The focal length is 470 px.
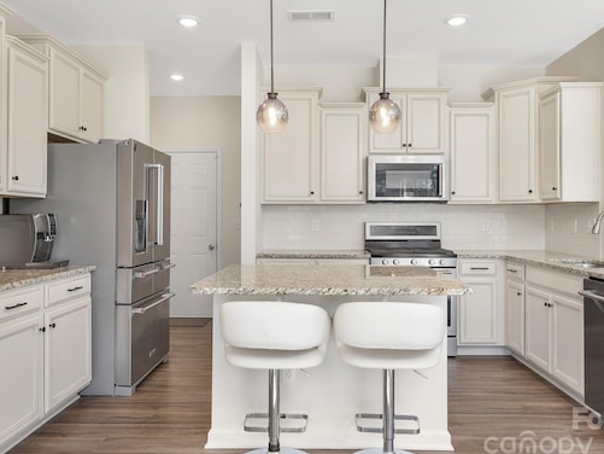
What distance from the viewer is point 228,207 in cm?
557

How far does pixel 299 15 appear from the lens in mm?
3448

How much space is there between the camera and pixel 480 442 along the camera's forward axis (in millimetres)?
2534

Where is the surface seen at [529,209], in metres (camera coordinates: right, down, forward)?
(2.23, -0.17, 4.57)

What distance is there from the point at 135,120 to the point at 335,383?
281cm

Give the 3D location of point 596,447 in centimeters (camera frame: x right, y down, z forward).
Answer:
(156, 116, 249)

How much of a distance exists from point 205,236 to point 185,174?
0.77 meters

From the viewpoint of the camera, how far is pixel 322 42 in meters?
3.98

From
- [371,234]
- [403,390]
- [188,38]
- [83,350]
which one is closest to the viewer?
[403,390]

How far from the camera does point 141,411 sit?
9.85ft

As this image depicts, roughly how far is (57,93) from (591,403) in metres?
3.95

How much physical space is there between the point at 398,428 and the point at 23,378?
6.43 feet

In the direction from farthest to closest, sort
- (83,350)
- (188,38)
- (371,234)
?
(371,234), (188,38), (83,350)

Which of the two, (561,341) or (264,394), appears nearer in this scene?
(264,394)

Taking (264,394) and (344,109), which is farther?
(344,109)

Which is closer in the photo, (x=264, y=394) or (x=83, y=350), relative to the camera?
(x=264, y=394)

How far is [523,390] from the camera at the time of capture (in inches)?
130

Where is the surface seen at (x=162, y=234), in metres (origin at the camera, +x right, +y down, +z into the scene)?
(-1.11, 0.06, 3.75)

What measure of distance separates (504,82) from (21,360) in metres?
4.52

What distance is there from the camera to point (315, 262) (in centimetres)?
407

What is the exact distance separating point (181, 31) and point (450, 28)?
2.13 metres

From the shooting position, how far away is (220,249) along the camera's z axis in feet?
18.2

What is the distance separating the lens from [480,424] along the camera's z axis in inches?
108
